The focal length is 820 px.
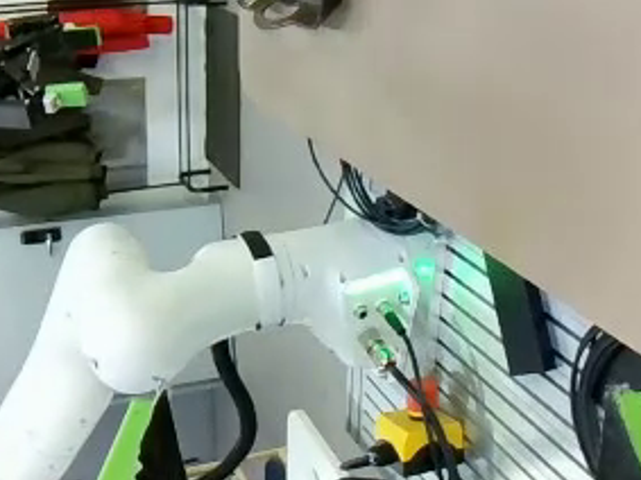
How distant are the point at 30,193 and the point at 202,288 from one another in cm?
330.9

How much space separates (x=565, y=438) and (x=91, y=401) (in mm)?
495

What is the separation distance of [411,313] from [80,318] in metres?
0.375

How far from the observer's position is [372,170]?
730 mm

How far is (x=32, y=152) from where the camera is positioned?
3.884 meters

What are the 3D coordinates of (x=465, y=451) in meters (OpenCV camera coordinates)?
(0.166, 0.248, 0.925)

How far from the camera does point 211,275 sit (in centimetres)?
89.4

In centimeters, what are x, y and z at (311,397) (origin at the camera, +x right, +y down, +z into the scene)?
(-4.1, 65.4, 337.4)

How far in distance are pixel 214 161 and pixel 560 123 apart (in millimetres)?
3833

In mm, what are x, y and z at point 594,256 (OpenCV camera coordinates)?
(161, 11, 465)

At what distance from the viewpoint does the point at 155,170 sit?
4.193 metres

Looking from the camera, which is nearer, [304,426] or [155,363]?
[155,363]

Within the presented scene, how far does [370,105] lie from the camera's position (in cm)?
71.3

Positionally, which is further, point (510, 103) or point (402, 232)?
point (402, 232)

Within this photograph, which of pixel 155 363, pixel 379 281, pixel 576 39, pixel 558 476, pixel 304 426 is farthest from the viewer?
pixel 304 426

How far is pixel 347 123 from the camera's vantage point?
0.765m

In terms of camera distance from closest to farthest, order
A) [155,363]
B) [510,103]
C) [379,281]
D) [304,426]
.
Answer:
[510,103] → [155,363] → [379,281] → [304,426]

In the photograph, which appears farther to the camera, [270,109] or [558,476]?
[270,109]

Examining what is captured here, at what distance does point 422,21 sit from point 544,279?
0.741ft

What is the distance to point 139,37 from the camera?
3790mm

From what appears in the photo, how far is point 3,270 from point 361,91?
12.213ft

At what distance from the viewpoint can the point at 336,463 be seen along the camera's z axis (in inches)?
45.87

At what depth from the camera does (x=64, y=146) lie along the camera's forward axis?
12.872 feet
